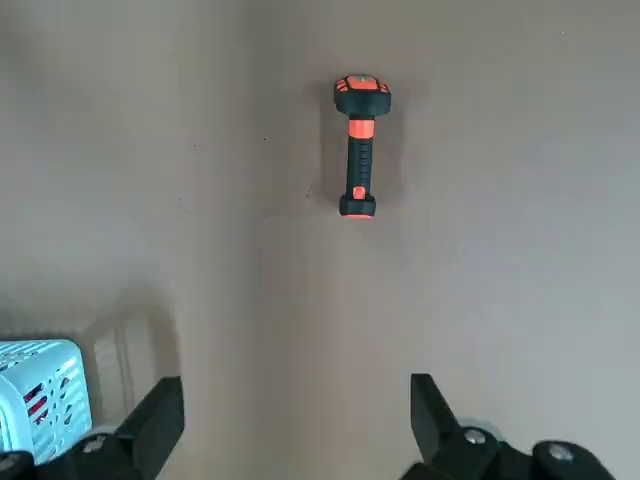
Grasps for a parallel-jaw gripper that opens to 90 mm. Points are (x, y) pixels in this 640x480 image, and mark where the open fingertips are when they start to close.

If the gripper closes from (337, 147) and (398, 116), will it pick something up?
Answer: Yes

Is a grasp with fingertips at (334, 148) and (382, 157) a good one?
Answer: Yes

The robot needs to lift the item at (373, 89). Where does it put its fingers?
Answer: [[339, 147], [378, 148]]

